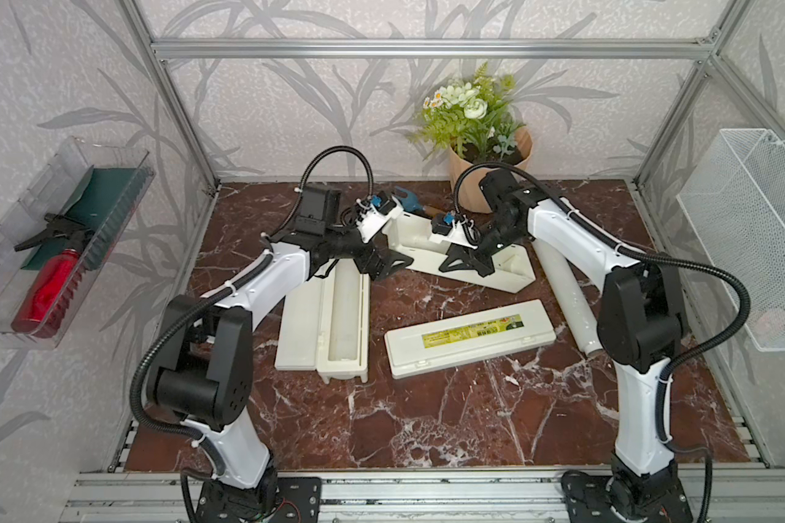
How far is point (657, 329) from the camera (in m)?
0.559
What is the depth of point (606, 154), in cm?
122.1
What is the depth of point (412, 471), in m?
0.795
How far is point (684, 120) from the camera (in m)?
1.081
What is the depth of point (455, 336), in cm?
91.2
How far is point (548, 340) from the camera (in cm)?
92.7
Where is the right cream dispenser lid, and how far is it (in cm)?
(489, 333), 91.4 cm
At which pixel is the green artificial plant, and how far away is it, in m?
(479, 115), 0.938 m
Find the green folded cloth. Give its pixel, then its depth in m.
(122, 187), 0.714 m
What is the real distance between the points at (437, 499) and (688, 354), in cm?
47.3
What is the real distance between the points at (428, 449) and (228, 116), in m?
0.876
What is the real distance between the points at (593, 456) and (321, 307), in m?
0.566
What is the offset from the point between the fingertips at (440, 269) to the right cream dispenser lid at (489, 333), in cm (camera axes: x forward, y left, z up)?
1.5, -9.9, -13.1
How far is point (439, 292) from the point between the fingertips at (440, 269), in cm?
13.1
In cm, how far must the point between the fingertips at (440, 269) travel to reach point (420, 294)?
13.6
